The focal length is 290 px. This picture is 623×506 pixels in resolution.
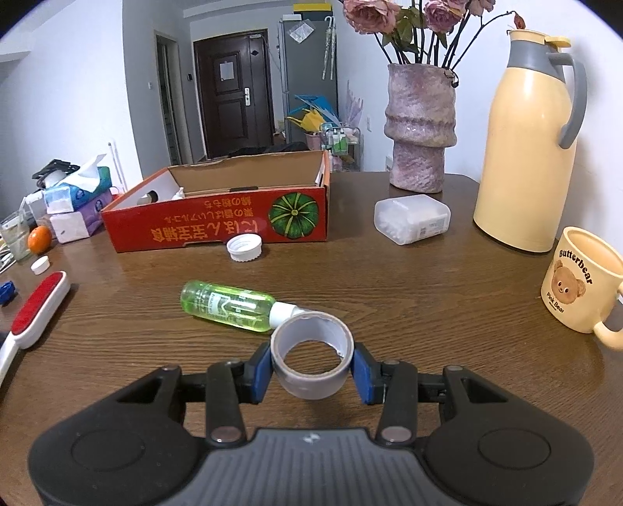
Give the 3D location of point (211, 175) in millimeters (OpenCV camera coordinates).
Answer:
(-205, -213, 536)

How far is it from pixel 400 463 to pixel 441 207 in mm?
364

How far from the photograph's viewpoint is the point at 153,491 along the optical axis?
0.115ft

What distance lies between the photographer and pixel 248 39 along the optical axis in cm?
328.6

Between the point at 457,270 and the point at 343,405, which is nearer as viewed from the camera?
the point at 343,405

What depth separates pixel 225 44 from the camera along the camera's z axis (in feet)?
10.74

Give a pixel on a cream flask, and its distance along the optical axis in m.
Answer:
(525,148), 0.265 m

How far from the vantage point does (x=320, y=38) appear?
2162mm

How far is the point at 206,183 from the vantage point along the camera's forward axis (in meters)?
0.55

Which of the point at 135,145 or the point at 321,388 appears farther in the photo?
the point at 135,145

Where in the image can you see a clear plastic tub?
(411, 219)

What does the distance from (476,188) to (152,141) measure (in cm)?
322.0

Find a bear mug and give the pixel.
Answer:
(580, 278)

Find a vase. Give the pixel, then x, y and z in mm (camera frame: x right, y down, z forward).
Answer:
(419, 127), at (183, -263, 424)

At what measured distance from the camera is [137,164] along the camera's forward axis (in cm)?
231.8

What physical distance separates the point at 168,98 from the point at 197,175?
365.8 cm

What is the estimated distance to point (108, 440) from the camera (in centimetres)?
4.4

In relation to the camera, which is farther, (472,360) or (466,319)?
(466,319)

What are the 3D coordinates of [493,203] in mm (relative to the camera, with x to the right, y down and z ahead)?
(257, -110, 343)

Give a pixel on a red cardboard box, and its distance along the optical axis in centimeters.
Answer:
[217, 222], 34.9 centimeters

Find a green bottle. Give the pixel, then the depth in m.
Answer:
(227, 306), 0.228 m

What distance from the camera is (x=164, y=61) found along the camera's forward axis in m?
2.63

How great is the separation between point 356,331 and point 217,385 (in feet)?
0.57
